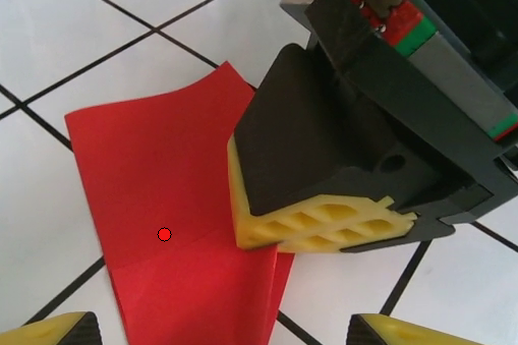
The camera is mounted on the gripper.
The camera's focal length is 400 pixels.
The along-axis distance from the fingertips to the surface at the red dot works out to 8 centimetres.
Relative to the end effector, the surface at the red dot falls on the left.
